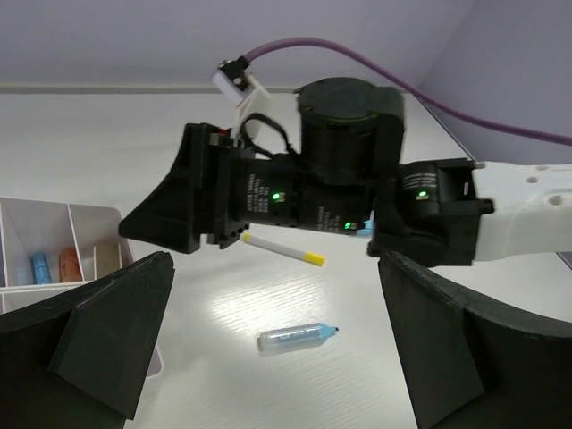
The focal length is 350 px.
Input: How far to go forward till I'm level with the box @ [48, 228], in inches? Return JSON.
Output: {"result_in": 5.4}
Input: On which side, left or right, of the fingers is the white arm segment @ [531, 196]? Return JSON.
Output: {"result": "right"}
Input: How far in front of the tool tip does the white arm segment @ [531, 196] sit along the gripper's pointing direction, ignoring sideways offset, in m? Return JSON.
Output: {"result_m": 0.073}
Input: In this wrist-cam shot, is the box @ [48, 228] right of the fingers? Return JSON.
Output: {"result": false}
